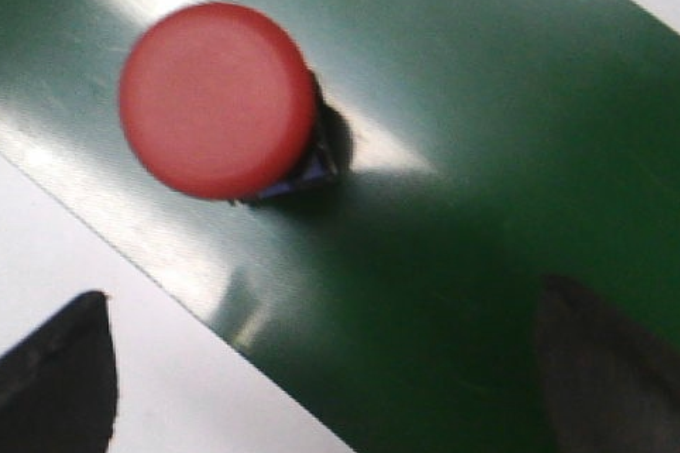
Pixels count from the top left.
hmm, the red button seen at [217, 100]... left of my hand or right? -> left
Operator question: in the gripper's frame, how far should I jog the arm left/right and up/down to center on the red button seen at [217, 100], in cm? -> 2.0 to the left; 3.7 up
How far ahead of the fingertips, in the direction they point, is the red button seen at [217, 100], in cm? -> 1.6
